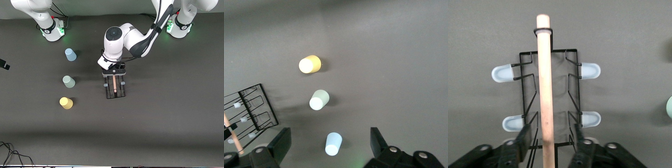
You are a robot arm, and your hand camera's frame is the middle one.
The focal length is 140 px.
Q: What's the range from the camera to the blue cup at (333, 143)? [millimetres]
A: 599 millimetres
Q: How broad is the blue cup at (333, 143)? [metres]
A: 0.069 metres
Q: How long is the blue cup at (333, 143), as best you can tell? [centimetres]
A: 10.5 centimetres
